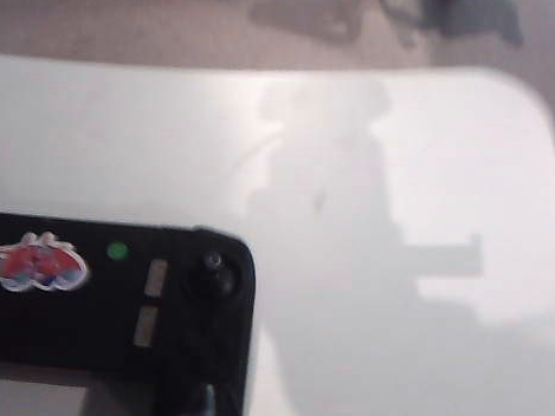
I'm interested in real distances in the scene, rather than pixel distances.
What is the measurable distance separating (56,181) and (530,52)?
1.439 metres

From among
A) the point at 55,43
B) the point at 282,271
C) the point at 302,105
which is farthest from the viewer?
the point at 55,43

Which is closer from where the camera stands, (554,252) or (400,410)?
(400,410)

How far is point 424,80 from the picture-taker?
1.293 feet

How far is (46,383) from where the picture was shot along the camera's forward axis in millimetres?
274

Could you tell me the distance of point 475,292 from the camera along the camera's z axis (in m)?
0.309

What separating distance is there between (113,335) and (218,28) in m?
1.326

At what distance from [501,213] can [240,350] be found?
18.8 centimetres

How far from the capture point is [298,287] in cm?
30.6

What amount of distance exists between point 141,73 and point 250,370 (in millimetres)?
228

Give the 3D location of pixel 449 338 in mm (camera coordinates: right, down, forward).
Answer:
(92, 70, 295)

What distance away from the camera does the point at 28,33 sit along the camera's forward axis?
4.669 ft

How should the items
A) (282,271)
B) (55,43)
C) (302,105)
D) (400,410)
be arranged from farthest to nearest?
(55,43) > (302,105) > (282,271) > (400,410)

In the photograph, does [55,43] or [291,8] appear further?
[291,8]

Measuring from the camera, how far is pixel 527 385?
28.4 centimetres

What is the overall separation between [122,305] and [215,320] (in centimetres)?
5.0

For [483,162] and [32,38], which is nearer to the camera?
[483,162]

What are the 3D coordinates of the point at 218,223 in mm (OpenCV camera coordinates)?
(-36, 10, 325)

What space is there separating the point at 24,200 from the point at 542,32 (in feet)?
5.066

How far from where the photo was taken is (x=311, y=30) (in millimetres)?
1470

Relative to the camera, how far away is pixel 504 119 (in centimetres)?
37.7

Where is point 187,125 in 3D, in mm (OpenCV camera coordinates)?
(-62, -56, 364)

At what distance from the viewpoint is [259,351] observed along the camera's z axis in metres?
0.287
